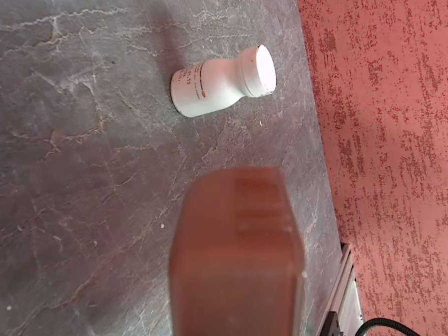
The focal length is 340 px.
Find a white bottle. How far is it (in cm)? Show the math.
Position in the image: (214, 83)
Opposite edges: (172, 98), (274, 66)
Size in pixels = √((274 - 172)² + (98 - 66)²) = 107 px
Physical size ≈ 7.7 cm
Distance from the camera = focal length · physical size / size in pixels = 340 · 7.7 / 107 = 24.5 cm
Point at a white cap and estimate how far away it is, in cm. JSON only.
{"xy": [257, 67], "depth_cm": 22.1}
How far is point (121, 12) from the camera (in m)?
0.22
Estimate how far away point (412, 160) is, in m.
0.64
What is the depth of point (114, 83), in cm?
20.7
